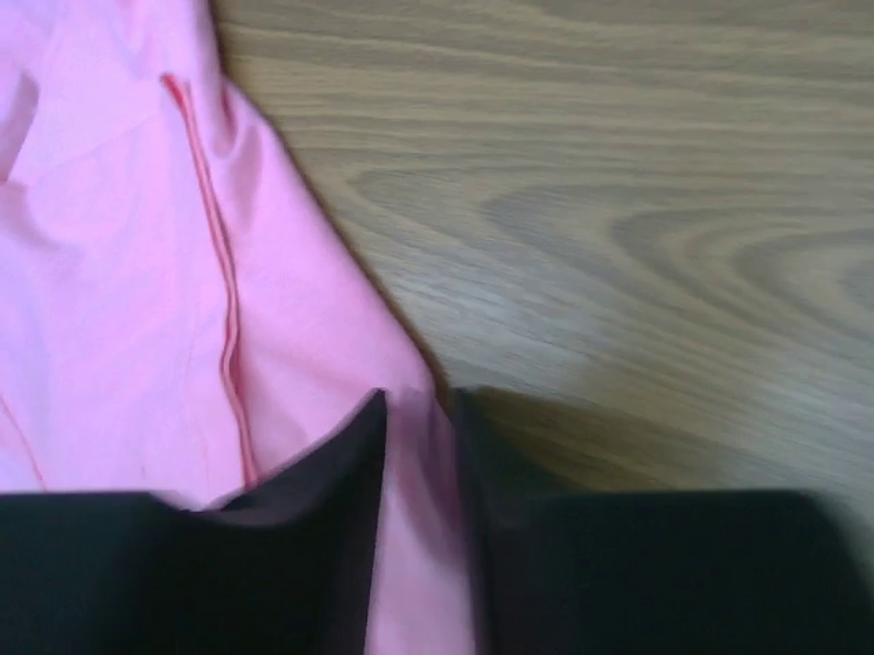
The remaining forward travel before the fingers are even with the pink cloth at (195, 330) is thirty-seven millimetres.
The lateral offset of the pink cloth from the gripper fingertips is seventy-seven millimetres left.
